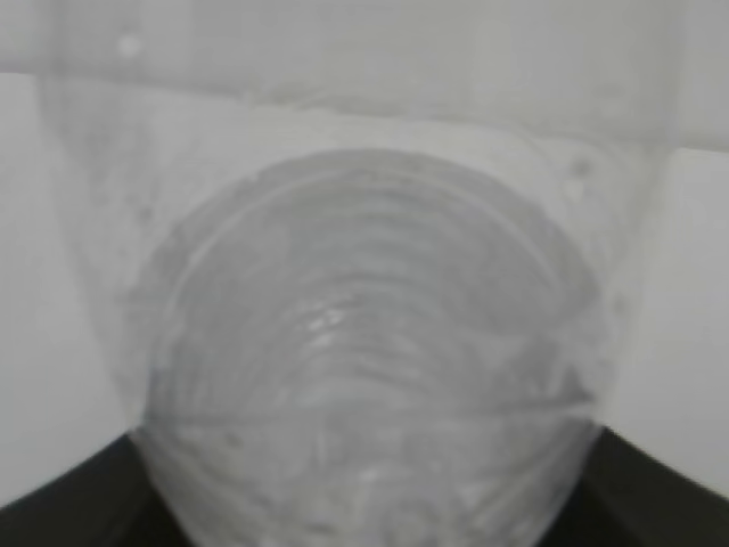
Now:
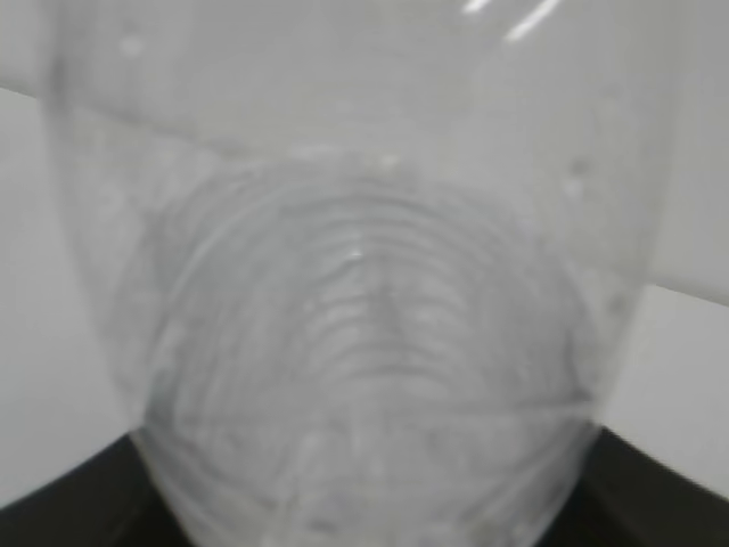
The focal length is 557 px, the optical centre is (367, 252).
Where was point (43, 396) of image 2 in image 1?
[28, 353]
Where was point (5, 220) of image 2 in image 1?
out of view
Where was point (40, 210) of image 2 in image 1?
[18, 167]
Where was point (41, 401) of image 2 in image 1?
[25, 359]
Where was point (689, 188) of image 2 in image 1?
out of view
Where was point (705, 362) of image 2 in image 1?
out of view
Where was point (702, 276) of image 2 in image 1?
out of view
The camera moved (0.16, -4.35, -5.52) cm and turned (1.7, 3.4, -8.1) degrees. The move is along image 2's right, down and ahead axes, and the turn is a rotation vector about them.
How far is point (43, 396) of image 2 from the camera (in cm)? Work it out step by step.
Same point in image 1: (28, 353)
Lens distortion: small
With the camera's turn undone = (28, 353) rotated by (-1.7, -3.4, 8.1) degrees = (-33, 321)
Disparity in x = -33 - 43 = -76 px
Pixels from centre = -33 - 367 = -400 px
Depth = (focal length * move right - pixels from centre * move ahead) / disparity = (557 * 0.16 - (-400) * (-5.52)) / (-76) = (89.12 - 2208) / (-76) = -2118.88 / (-76) = 27.9 cm
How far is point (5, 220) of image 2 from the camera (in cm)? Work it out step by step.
Same point in image 1: out of view, so can't triangulate
Depth ~ 37.3 cm
